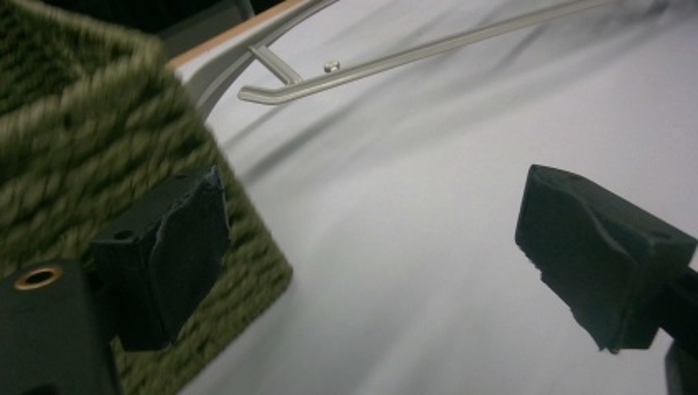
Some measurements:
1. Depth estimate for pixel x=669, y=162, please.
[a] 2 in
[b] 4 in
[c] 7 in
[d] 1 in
c
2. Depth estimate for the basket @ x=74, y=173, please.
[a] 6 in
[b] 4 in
b
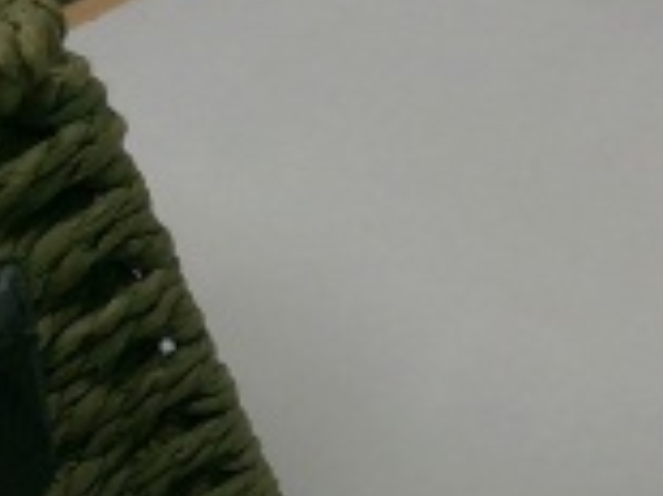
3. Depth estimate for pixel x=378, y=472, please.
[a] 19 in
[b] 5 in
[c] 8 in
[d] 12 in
c
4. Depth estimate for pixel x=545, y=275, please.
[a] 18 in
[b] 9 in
b
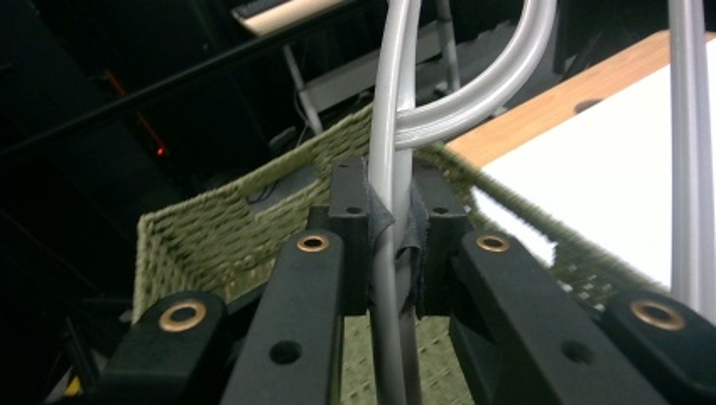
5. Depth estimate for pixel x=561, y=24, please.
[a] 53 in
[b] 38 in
a
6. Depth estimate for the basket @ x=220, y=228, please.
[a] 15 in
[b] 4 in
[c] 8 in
a
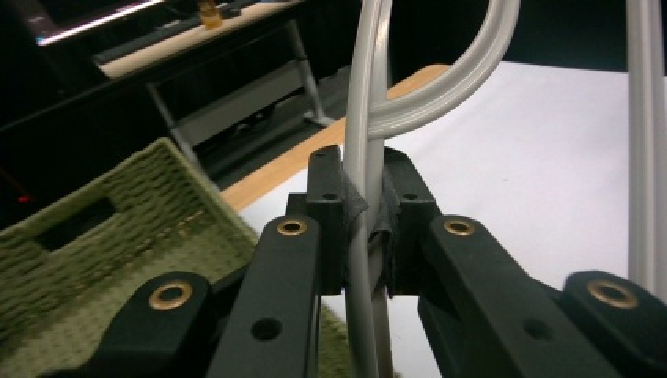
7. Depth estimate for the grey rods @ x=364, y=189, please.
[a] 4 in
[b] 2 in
a
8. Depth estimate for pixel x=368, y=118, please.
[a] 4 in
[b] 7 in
a
